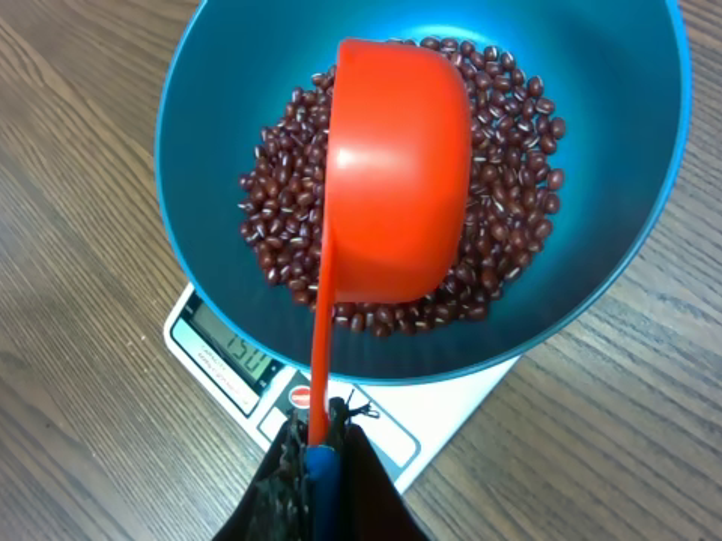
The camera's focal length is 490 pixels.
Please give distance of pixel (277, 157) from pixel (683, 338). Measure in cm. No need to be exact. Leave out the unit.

19

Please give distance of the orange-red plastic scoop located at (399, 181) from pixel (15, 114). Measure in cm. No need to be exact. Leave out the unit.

36

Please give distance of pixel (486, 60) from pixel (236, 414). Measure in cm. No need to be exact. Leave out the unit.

20

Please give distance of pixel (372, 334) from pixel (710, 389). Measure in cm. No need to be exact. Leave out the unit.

15

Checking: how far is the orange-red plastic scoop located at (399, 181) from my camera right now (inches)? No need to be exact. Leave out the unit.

4

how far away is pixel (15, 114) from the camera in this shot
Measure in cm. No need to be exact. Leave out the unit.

34

